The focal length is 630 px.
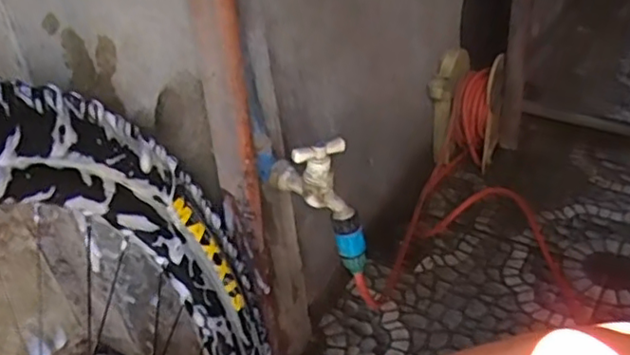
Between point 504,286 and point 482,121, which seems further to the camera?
point 482,121

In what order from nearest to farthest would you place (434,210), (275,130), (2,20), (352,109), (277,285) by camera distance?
(2,20) < (275,130) < (277,285) < (352,109) < (434,210)

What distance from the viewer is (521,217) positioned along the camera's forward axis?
1.214m

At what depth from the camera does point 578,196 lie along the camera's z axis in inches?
49.50

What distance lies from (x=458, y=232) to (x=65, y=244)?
2.588 ft

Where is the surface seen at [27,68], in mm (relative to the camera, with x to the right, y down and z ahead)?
(-225, -85, 490)

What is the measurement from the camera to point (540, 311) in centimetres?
104.5

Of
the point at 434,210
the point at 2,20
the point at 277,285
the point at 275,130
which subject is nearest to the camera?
the point at 2,20

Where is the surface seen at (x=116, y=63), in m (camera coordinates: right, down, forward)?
(-0.176, -0.101, 0.555)

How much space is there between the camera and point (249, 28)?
0.695 m

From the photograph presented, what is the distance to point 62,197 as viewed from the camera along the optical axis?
0.435 meters

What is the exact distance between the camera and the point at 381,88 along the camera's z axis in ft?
3.723

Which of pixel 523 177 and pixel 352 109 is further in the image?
pixel 523 177

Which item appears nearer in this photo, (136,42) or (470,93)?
(136,42)

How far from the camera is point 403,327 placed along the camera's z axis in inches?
41.50

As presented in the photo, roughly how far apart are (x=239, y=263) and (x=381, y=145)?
0.550 metres

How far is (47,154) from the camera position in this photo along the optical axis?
411mm

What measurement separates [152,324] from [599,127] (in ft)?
3.683

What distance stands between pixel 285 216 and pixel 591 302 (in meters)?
0.561

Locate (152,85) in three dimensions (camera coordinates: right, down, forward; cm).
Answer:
(-15.6, -8.8, 60.0)

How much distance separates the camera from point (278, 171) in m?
0.728

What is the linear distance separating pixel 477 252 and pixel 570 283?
0.550 feet

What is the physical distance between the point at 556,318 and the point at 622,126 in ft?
1.922
